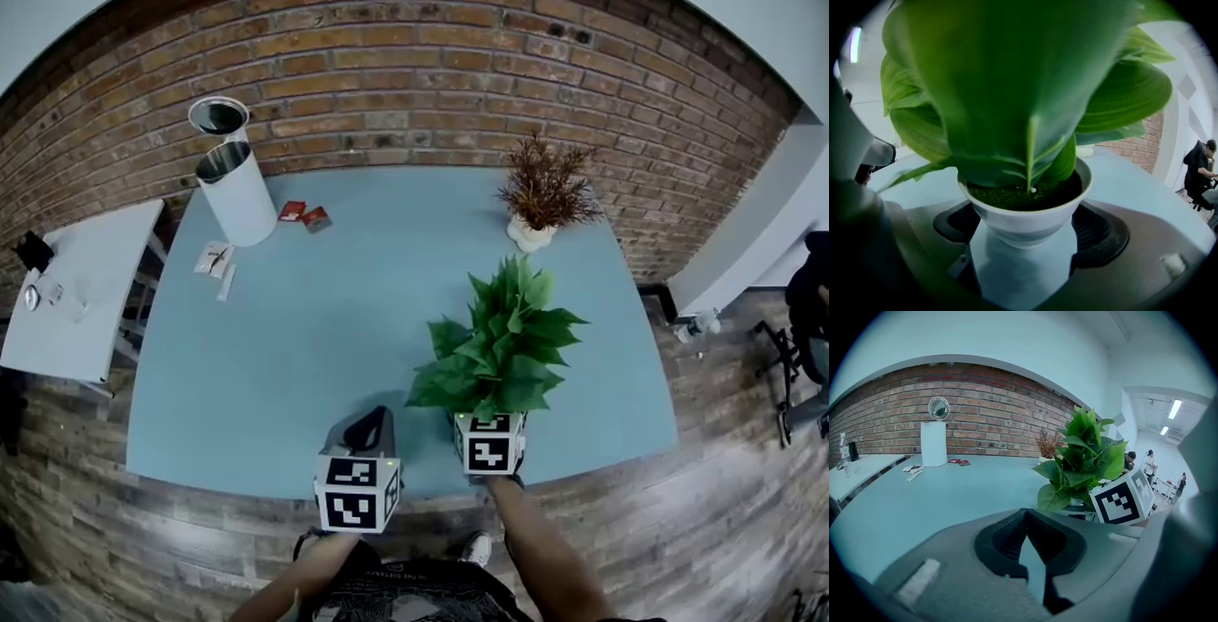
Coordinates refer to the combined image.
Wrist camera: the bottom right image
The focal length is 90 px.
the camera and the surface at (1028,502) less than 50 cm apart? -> Yes.
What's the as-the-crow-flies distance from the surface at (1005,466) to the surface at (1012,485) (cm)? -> They're about 19.5 cm apart.
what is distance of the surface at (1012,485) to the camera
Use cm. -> I'd estimate 34.8 cm.
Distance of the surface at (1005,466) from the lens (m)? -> About 0.519 m from the camera.
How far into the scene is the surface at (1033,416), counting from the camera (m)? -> Roughly 0.726 m from the viewpoint.
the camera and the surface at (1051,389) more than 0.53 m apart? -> Yes.
